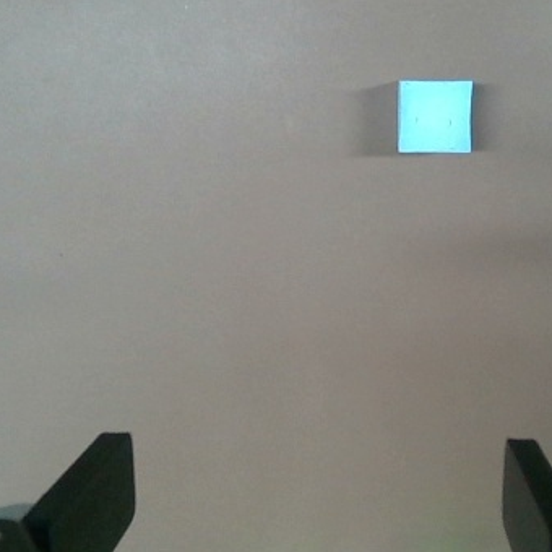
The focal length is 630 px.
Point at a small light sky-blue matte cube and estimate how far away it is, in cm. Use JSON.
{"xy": [431, 107], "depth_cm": 53.3}
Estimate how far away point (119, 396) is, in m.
0.653
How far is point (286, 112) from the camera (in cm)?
58.6
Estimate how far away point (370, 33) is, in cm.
56.9
